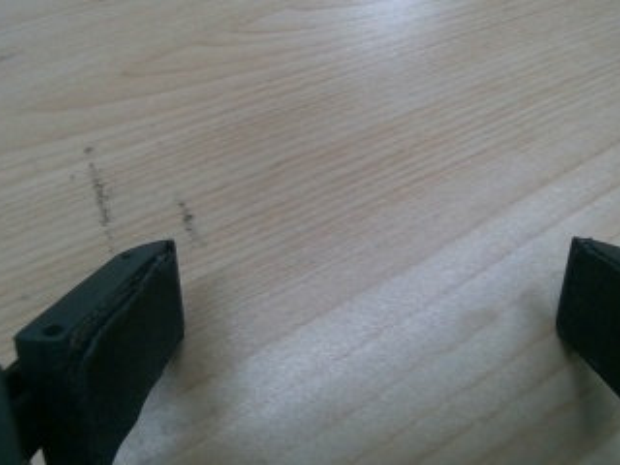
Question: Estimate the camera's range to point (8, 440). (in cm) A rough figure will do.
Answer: I'd estimate 5 centimetres.

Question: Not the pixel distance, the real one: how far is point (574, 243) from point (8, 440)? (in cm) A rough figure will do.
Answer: Approximately 9 centimetres.

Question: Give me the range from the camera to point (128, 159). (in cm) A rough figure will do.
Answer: Somewhere near 13 centimetres.

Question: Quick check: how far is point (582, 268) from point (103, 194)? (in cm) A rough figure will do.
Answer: Estimated: 12 centimetres.

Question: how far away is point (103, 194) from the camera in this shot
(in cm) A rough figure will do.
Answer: Maybe 12 centimetres.

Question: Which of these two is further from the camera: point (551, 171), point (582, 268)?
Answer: Point (551, 171) is further away.

